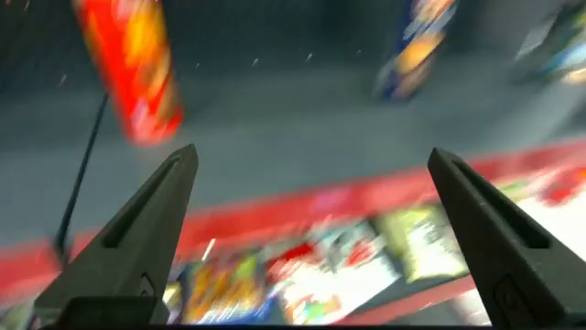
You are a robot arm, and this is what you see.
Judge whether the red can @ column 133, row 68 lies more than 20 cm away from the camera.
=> Yes.
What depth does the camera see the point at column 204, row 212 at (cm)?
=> About 28.4 cm.
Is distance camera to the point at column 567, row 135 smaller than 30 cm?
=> No.
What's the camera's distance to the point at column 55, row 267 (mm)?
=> About 255 mm.
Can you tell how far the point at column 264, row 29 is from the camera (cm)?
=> About 48.5 cm.
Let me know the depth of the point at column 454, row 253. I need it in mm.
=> About 741 mm.
